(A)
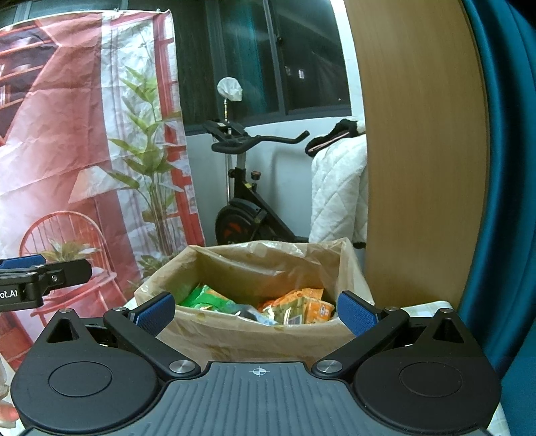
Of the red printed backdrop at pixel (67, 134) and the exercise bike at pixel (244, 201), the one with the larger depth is the exercise bike.
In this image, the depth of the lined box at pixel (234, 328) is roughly 25.9 cm.
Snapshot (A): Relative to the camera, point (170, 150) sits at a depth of 108.6 cm.
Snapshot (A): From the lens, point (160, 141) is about 103.8 cm away.
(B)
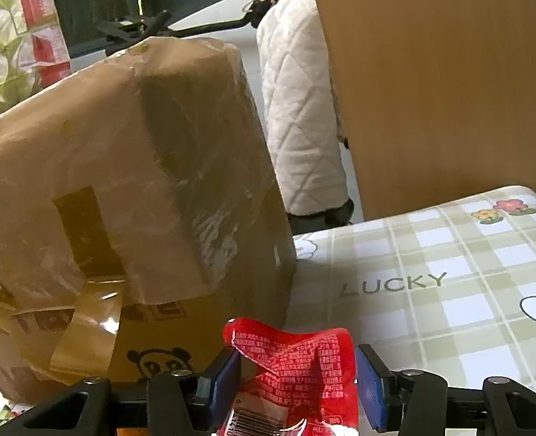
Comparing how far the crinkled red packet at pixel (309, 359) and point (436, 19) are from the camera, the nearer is the crinkled red packet at pixel (309, 359).
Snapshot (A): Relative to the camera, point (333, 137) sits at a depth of 91.9 cm.
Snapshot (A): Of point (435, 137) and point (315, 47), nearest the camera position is point (435, 137).
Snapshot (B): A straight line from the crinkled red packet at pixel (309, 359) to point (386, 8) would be 49.8 cm long.
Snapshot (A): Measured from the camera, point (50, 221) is 73.8 cm away.
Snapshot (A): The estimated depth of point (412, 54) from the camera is 37.4 cm.
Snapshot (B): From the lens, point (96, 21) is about 160.2 cm away.
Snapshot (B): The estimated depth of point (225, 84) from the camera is 26.1 cm.
